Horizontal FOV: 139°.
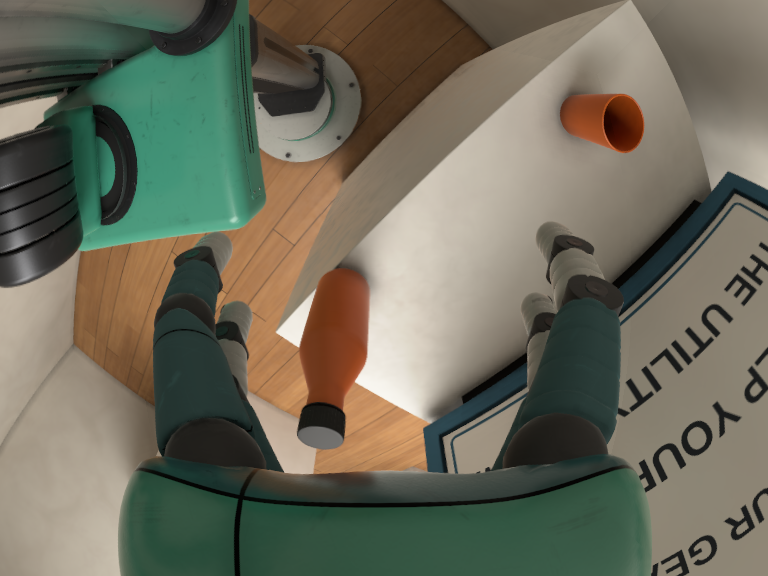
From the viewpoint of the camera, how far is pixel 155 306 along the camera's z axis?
5.190 feet

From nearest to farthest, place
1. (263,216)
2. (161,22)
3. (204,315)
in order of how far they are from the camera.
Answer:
1. (204,315)
2. (161,22)
3. (263,216)

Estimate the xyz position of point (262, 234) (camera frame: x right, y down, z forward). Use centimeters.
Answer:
(-56.0, -24.7, 137.0)

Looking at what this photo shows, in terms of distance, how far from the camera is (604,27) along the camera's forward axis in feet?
0.722

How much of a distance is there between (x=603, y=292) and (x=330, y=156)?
1276 mm

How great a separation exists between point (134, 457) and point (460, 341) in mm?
2780

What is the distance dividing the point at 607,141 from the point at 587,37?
0.160 metres

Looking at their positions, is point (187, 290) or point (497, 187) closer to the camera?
point (187, 290)

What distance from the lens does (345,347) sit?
0.930 feet

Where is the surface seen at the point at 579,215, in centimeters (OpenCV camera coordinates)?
(25.9, -9.6, 35.6)

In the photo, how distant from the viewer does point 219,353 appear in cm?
6.5

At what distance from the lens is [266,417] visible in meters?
1.919

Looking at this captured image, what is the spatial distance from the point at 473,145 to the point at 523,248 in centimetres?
15.0

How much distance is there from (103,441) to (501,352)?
287.3 centimetres

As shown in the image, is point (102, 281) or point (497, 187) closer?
point (497, 187)

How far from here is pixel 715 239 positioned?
274 millimetres

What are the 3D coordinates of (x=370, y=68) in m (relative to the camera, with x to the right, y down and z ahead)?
(-0.052, -0.841, 1.007)

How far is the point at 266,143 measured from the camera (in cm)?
111.2

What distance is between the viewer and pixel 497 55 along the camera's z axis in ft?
1.793

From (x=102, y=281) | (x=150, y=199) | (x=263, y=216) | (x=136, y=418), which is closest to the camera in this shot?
(x=150, y=199)

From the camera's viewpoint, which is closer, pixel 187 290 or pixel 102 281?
pixel 187 290

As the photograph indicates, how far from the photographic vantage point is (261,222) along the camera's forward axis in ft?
4.391

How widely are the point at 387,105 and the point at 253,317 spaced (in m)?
1.253
